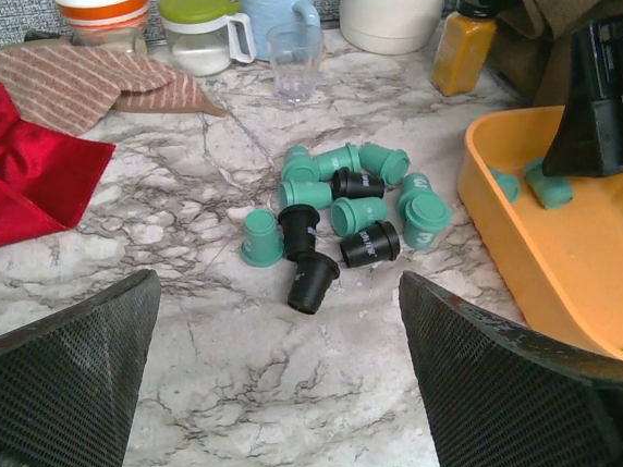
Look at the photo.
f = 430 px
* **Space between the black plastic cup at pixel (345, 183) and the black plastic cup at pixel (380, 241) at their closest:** 41 mm
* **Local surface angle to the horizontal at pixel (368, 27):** 87°
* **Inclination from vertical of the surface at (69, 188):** 88°
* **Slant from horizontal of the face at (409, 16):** 87°
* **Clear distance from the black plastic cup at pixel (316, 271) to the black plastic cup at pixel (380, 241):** 15 mm
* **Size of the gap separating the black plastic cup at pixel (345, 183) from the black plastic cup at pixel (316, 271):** 75 mm
